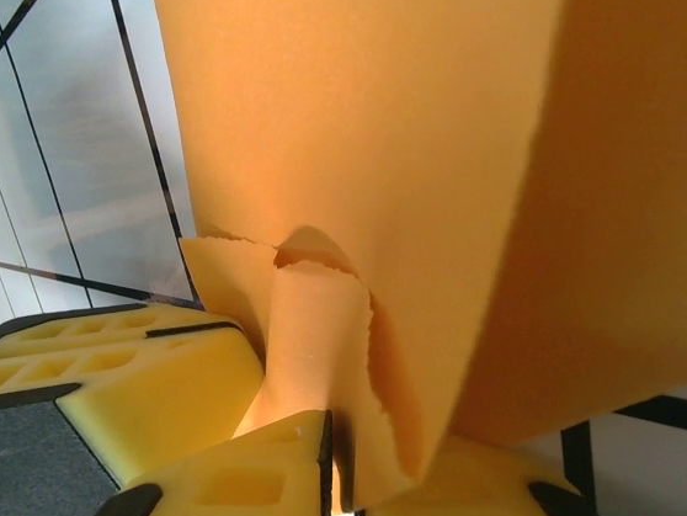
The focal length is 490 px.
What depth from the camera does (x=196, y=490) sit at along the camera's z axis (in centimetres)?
6.3

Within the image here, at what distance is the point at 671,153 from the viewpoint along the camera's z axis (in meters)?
0.048

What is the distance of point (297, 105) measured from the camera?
0.082 m

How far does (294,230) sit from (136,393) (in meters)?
0.043

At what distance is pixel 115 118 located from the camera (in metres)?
0.135

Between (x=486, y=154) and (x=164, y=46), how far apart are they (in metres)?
0.080

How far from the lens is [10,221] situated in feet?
0.882

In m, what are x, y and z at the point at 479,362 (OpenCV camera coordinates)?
(0.020, 0.015, 0.071)

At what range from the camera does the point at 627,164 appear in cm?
5.1

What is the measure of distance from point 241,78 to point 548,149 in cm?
5.9

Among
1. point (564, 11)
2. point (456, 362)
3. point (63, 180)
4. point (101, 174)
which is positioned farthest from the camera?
point (63, 180)

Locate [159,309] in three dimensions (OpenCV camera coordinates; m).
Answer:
(-0.050, 0.014, 0.130)

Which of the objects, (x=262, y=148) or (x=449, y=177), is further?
(x=262, y=148)

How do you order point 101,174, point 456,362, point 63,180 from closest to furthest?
1. point 456,362
2. point 101,174
3. point 63,180

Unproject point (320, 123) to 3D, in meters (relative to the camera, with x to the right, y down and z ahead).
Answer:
(-0.004, -0.022, 0.079)

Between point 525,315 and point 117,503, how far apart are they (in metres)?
0.057

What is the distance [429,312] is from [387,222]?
15mm

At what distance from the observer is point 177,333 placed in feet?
0.369

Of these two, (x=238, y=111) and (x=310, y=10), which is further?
(x=238, y=111)

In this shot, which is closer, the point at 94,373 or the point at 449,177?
the point at 449,177

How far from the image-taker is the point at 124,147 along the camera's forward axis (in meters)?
0.137

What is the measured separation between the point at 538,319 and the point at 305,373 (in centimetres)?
4.9

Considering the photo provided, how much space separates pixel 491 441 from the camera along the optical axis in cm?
7.6
